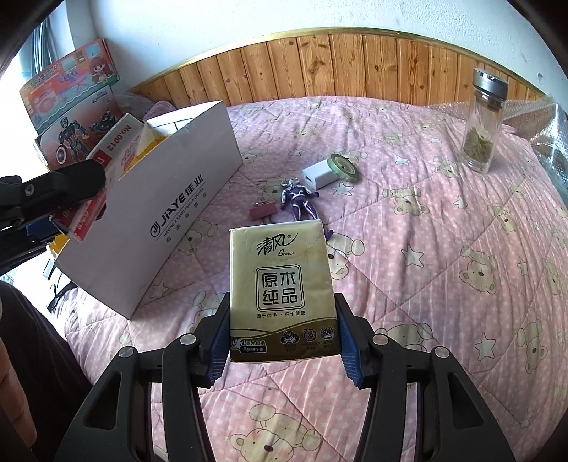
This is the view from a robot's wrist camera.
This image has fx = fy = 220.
dist the spot at pixel x=243, y=254 to the spot at pixel x=223, y=114 in inches? Leave out the unit. 10.5
How far is the spot at pixel x=127, y=174 from the spot at pixel x=388, y=289 in inches? Leave out the unit. 10.8
Out of the spot at pixel x=365, y=201 and the spot at pixel x=127, y=174, which one is the farther away? spot at pixel x=365, y=201
Is it more than 8 in from the camera to the spot at pixel x=223, y=114? Write 1 for yes and 0 for no. 1
How far back from the lens is the spot at pixel x=243, y=254 in inches? Leave out the unit. 4.5
Depth estimate for the spot at pixel x=222, y=78, please. Give it in inches. Leave out the unit. 22.4
In this picture, how far from the camera is the spot at pixel x=388, y=289 in inches? Leave out the unit. 7.1
